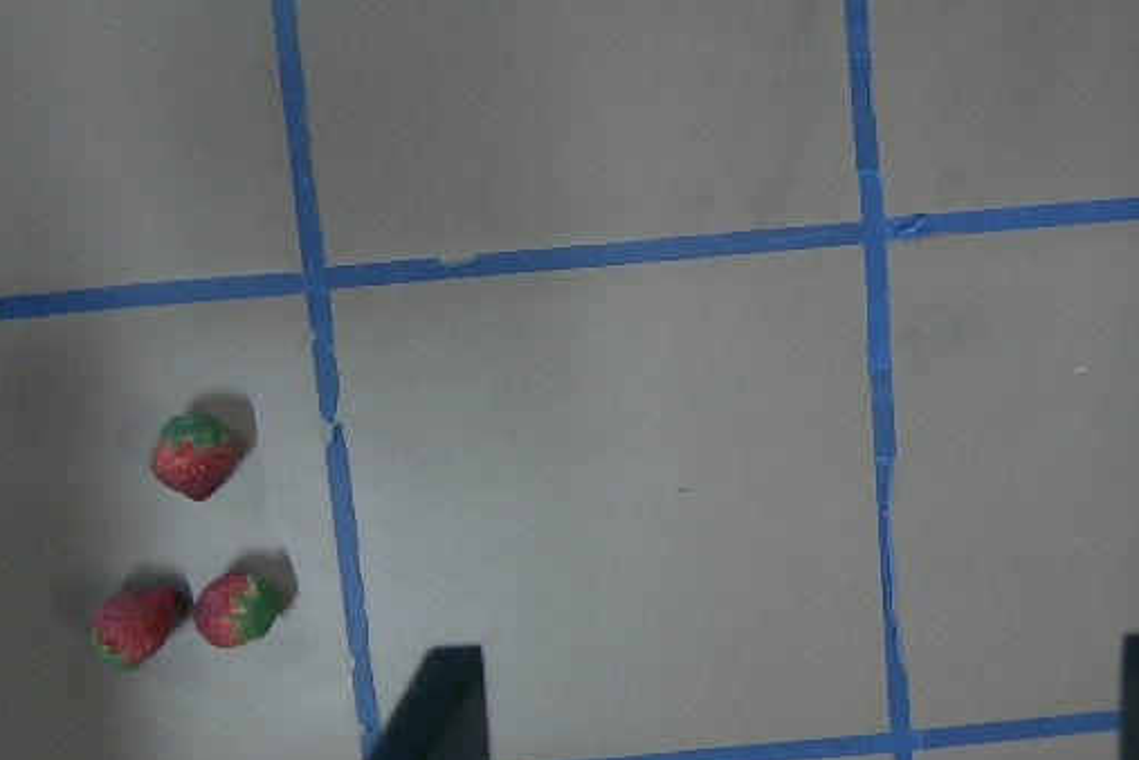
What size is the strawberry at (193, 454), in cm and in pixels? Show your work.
Actual span ≈ 3.2 cm
Edges: (174, 489), (214, 418)
Span in pixels = √((214 - 174)² + (489 - 418)²) = 81 px
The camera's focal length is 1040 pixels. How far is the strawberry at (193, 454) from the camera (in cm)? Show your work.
Distance from the camera = focal length · actual span / span in pixels = 1040 · 3.2 / 81 = 41.1 cm
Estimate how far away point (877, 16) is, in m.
0.45
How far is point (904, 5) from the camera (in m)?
0.45
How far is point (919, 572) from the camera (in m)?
0.47
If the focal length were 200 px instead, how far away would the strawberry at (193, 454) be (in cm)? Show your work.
Distance from the camera = focal length · actual span / span in pixels = 200 · 3.2 / 81 = 7.9 cm
